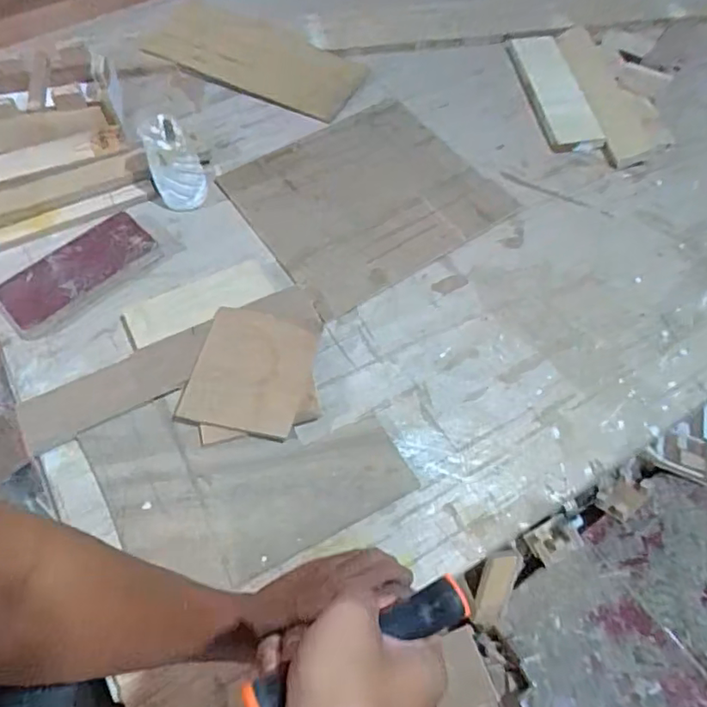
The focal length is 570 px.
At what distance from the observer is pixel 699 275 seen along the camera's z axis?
0.69m

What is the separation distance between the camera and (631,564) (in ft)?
3.51

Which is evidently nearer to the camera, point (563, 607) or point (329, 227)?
point (329, 227)

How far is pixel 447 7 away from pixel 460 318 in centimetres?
66.7

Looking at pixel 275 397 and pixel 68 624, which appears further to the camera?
pixel 275 397

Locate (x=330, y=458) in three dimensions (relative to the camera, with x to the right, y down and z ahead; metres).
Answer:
(-0.024, 0.108, 0.587)

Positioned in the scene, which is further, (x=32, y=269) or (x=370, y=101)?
(x=370, y=101)

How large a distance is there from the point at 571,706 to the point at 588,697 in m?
0.03

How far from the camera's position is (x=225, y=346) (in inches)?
25.15

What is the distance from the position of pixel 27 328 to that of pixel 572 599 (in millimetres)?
995

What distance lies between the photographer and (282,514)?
55.9 cm

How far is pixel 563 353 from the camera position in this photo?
648 millimetres

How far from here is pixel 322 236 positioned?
74.4cm

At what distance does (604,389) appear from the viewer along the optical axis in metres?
0.62

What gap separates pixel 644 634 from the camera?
1.01m

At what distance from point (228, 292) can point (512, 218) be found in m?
0.39

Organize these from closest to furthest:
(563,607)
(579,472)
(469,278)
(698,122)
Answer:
1. (579,472)
2. (469,278)
3. (698,122)
4. (563,607)

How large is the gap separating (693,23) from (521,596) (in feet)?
3.42

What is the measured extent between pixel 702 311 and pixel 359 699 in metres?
0.64

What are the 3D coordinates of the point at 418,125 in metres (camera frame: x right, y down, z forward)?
(0.098, -0.346, 0.856)

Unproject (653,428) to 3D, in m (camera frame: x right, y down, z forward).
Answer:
(0.319, 0.080, 0.602)

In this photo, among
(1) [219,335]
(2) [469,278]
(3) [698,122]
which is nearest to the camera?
(1) [219,335]

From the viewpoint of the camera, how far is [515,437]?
1.972 ft
